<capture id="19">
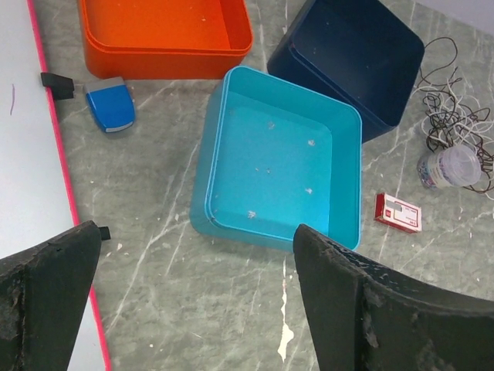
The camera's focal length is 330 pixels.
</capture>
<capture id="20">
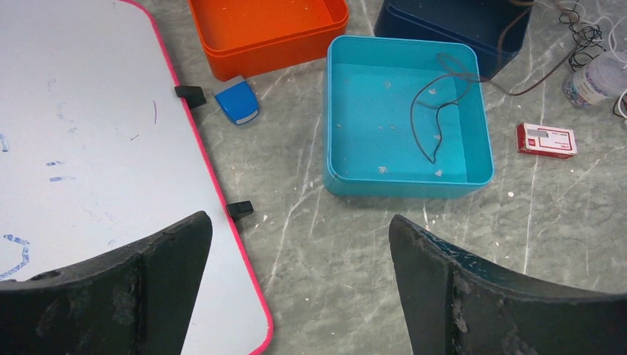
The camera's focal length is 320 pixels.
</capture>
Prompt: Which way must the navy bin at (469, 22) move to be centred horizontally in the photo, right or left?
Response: left

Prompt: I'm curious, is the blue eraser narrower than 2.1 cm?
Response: no

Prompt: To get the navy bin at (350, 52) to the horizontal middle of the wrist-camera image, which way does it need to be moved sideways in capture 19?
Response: left

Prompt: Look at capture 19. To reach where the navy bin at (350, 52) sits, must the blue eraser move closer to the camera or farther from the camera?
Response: farther

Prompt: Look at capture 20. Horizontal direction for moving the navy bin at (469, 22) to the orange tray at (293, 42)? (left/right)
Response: left

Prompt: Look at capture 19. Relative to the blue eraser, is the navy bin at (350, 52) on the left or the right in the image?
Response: right

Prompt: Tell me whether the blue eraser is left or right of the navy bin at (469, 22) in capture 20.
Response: left

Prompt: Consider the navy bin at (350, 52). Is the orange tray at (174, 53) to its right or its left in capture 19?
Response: left

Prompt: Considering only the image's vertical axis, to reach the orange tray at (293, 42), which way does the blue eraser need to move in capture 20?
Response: up

